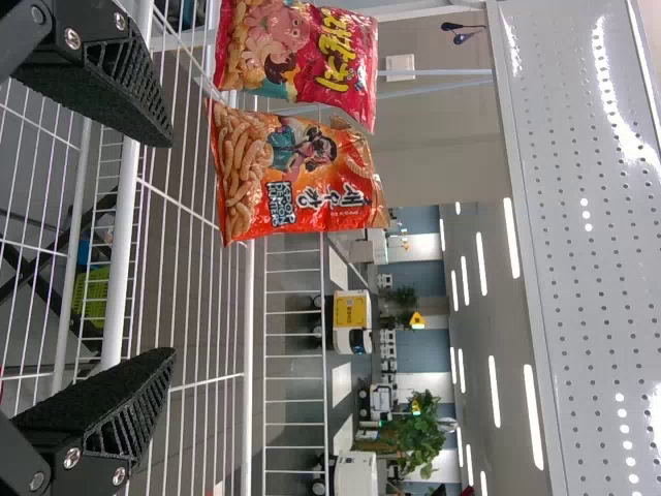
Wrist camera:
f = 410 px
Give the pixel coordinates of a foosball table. I don't see a foosball table.
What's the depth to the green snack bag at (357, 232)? I can't see the green snack bag here.
